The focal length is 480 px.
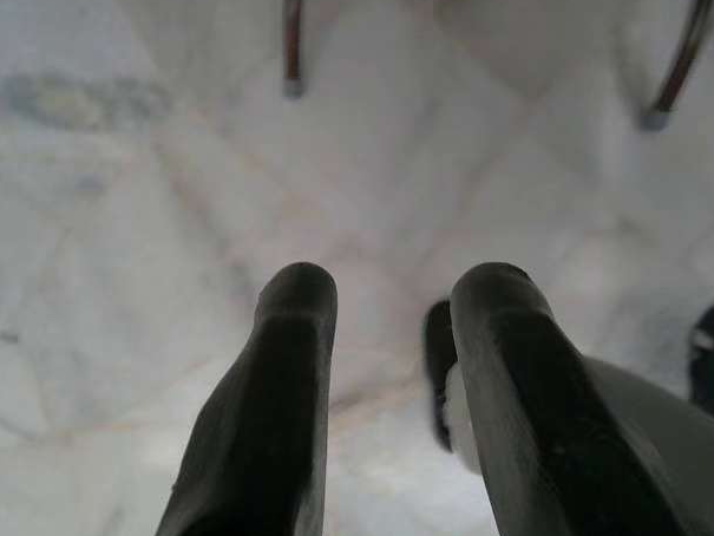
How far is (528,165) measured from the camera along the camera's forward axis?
1.941 feet

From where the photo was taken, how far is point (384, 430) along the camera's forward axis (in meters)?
0.62

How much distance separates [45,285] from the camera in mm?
672

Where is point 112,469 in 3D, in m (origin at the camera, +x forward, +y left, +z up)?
(0.669, 0.340, -0.280)

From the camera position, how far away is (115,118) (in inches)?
25.84

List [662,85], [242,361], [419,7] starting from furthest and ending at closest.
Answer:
[419,7] → [662,85] → [242,361]

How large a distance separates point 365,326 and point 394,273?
7.9 cm

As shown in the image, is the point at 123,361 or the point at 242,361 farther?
the point at 123,361

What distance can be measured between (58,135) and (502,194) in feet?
1.99

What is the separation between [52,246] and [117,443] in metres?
0.29

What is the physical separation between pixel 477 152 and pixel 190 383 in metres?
0.48

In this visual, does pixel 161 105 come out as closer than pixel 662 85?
No

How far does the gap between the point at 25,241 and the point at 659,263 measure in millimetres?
839

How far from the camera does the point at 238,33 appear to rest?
0.63 meters

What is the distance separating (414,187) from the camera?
609mm

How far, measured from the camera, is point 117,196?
657 millimetres

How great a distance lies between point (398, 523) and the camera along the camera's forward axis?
62.4cm

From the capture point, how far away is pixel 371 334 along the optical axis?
2.038 feet

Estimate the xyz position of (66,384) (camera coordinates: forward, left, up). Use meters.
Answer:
(0.672, 0.405, -0.162)

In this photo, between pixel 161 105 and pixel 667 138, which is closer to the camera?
pixel 667 138

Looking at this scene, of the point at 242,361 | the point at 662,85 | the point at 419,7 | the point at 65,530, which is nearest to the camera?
the point at 242,361

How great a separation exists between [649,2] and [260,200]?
21.29 inches

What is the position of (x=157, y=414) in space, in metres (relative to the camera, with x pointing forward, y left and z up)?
(0.660, 0.273, -0.201)
